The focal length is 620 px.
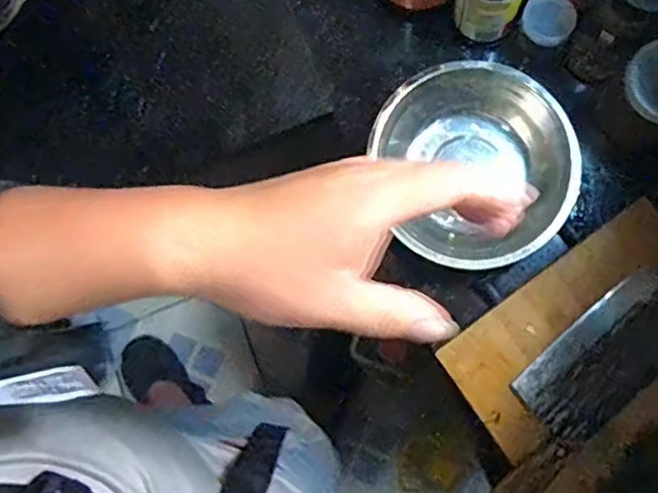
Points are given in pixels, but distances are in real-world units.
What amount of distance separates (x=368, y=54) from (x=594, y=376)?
1.401 feet

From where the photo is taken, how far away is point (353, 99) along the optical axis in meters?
0.713

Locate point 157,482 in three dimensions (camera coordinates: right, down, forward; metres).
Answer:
(-0.103, 0.146, 0.434)

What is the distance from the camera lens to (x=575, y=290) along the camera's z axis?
617 mm

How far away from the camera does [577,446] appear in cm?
60.8

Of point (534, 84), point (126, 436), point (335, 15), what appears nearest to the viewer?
point (126, 436)

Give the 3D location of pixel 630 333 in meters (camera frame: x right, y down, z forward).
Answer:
(0.310, 0.090, 0.603)

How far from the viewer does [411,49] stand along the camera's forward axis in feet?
2.210

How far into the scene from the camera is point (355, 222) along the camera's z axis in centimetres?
28.2

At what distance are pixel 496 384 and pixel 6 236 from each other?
0.475 meters

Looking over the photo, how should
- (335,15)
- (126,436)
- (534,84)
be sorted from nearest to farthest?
(126,436) → (534,84) → (335,15)

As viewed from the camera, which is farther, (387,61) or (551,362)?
(387,61)

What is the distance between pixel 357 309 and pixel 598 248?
0.420 m

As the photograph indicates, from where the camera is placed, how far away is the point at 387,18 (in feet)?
2.207

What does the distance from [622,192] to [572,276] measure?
0.118 m

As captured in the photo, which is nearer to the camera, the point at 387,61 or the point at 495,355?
the point at 495,355

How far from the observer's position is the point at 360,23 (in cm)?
68.3

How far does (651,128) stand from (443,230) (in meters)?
0.253

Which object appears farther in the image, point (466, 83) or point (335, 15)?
point (335, 15)

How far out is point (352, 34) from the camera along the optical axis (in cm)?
69.0

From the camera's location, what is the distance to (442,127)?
65.6 cm

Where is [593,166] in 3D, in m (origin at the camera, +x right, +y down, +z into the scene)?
(0.301, -0.090, 0.654)

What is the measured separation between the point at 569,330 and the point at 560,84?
267 mm
